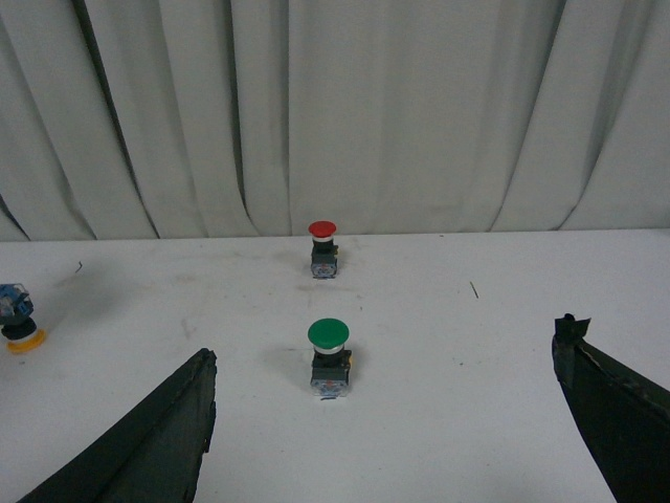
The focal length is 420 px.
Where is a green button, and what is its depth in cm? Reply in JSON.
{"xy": [329, 332], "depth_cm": 38.8}
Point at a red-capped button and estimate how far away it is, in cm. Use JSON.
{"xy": [321, 230], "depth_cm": 57.2}
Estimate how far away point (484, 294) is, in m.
0.56
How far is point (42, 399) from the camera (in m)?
0.42
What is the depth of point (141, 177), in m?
0.64
